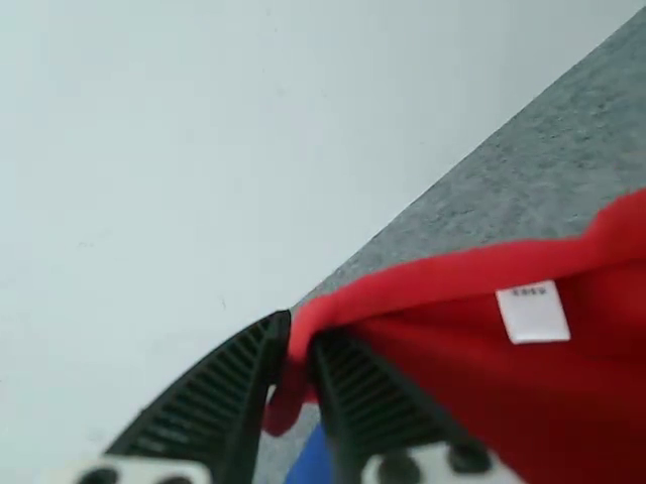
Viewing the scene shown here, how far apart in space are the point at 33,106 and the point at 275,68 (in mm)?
164

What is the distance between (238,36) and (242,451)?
0.947 feet

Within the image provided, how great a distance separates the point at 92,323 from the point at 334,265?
22.1 cm

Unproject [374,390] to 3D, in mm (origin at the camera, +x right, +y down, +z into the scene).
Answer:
(11, 31, 96)

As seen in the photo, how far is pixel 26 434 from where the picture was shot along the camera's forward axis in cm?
46.1

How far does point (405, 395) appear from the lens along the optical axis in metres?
0.093

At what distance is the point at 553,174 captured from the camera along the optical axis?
0.313 meters

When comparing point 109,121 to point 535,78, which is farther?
point 535,78

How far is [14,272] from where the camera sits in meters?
0.363

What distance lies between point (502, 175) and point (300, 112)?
0.160 meters

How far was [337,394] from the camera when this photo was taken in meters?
0.097

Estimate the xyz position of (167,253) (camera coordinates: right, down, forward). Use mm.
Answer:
(-130, 9, 383)

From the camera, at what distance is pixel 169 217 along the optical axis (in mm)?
367

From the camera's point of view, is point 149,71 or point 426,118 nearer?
point 149,71

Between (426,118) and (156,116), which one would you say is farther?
(426,118)

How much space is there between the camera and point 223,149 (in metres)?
0.348

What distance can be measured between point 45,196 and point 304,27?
0.224 meters

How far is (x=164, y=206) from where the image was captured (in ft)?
1.186

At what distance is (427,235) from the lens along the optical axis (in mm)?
367

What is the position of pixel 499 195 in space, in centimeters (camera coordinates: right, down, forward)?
(13.1, -3.5, 33.8)

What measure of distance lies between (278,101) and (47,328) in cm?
27.9
